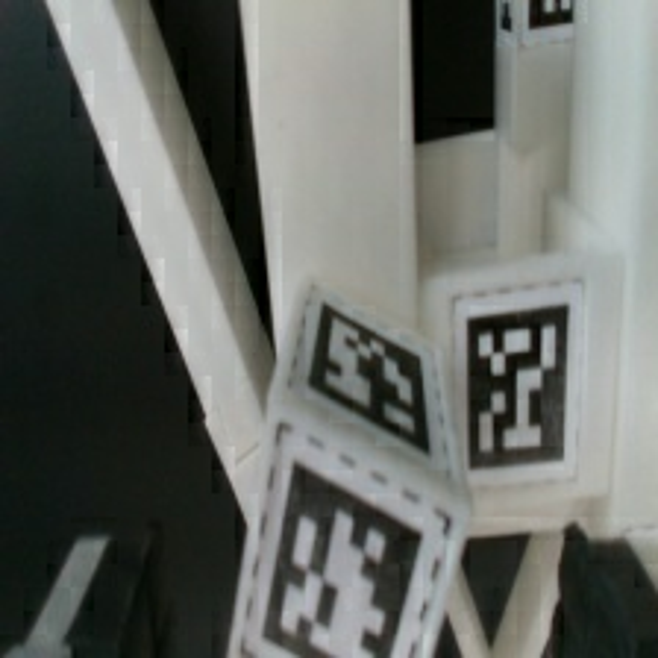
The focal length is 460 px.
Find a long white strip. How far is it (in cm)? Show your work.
Position in the image: (116, 51)
Edge pixels: (140, 239), (220, 209)
Apparent size = sqrt((220 - 140)**2 + (239 - 209)**2) = 85 px
Real size ~ 3.1 cm
Depth = focal length * real size / apparent size = 460 * 3.1 / 85 = 16.8 cm
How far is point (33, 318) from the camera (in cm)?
20.6
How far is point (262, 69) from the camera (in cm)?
8.7
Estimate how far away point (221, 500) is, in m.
0.22
